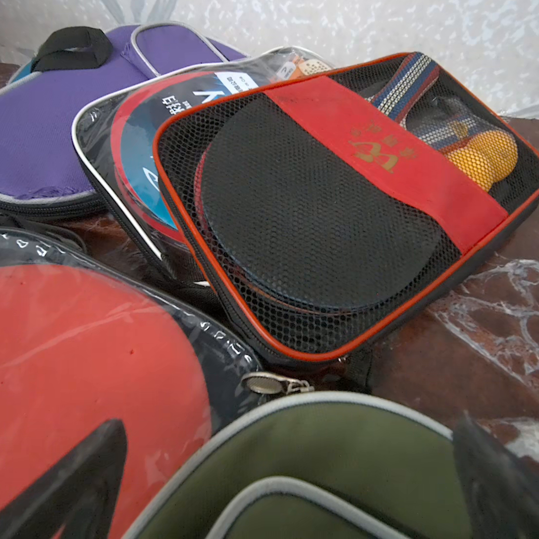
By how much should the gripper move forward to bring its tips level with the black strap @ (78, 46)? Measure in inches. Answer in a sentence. Counting only the direction the gripper points, the black strap @ (78, 46) is ahead of the jaw tips by 10.2 in.
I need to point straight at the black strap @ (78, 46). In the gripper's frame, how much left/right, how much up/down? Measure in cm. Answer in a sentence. The alignment correction needed for the black strap @ (78, 46) in the gripper frame is 18.0 cm to the left and 10.4 cm up.
